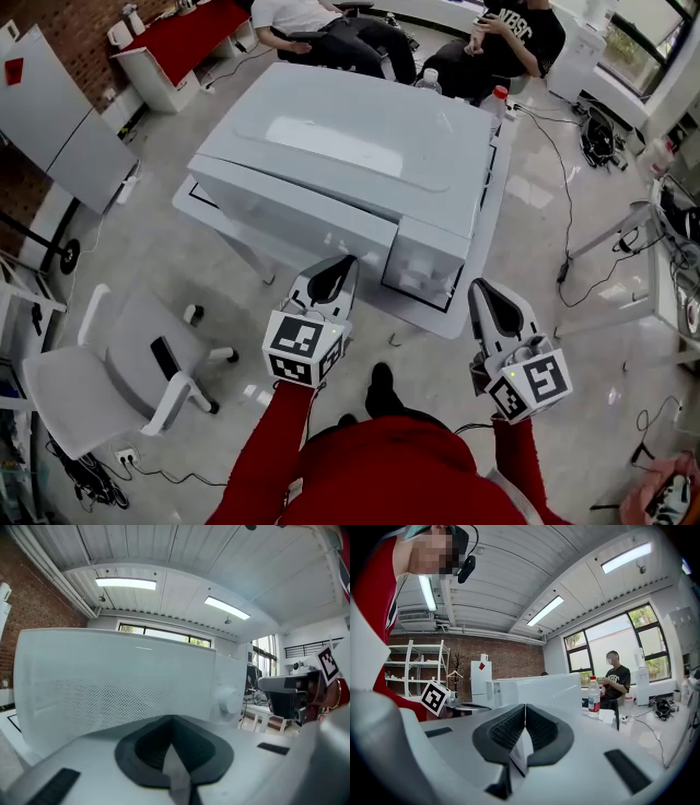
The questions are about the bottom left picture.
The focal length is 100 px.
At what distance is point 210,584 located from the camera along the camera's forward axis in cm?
142.8

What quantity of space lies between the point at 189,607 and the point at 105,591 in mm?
2245

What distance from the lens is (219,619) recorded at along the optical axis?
282.3 cm

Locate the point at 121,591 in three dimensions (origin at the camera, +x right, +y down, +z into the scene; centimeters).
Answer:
(-128.2, -182.5, 187.6)

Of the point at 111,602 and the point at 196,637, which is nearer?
the point at 111,602

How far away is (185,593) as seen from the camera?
1.956 metres

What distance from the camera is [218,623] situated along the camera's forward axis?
10.017 feet

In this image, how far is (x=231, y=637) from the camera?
144.91 inches

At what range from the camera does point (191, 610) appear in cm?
255.7

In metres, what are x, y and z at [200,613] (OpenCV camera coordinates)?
(0.744, -1.516, 2.650)

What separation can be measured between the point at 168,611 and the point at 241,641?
10.306ft

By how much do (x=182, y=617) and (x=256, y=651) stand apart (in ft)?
14.191

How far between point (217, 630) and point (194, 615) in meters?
1.273

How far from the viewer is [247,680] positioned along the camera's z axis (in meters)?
3.432

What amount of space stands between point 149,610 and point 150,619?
282 mm

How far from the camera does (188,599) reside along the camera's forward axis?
7.064 feet

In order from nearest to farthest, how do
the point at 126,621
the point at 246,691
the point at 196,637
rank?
1. the point at 246,691
2. the point at 126,621
3. the point at 196,637

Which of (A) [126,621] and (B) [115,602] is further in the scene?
(A) [126,621]

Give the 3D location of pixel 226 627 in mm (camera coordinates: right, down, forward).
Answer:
(1841, -1359, 3211)

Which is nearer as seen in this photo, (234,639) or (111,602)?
(111,602)

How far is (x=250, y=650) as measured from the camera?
13.316ft

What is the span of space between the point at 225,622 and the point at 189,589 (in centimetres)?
120.7

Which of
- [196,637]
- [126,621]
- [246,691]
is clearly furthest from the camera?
[196,637]
